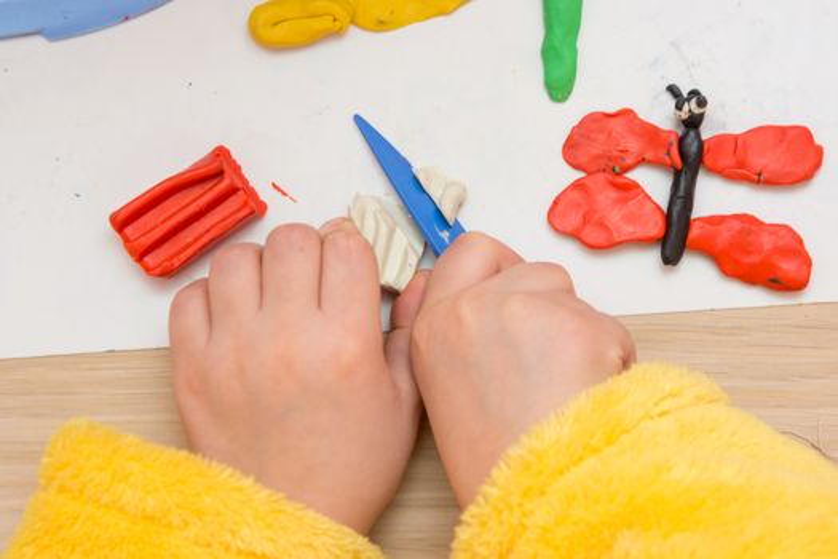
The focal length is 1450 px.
How far back from the lens is the white plasticine lump near [388, 238]?
=> From the viewpoint of this photo, the white plasticine lump near [388, 238] is 0.399 m away.
What depth does the camera see the black plasticine body at?
=> From where the picture was taken, the black plasticine body is about 0.397 m away.
Tell me the distance from the viewpoint to the blue plastic knife near [411, 190].
=> Relative to the camera, the blue plastic knife near [411, 190] sits at a depth of 0.405 m.
What depth does the camera see the spot at [655, 208] at?
=> The camera is separated from the spot at [655, 208] by 0.396 m.
For this image, determine the depth of the spot at [693, 356].
=> The spot at [693, 356] appears at a camera distance of 0.382 m.
Tell me the distance from the camera to the spot at [308, 420].
=> The range from the camera to the spot at [308, 420] is 0.373 m.
What's the straight distance from the black plasticine body near [685, 174] over to the white plasticine lump near [388, 238]?
=> The actual distance between the black plasticine body near [685, 174] and the white plasticine lump near [388, 238] is close to 0.083 m.
How far does the spot at [332, 90] lie from the point of view of this shot?
=> The spot at [332, 90] has a depth from the camera of 0.424 m.
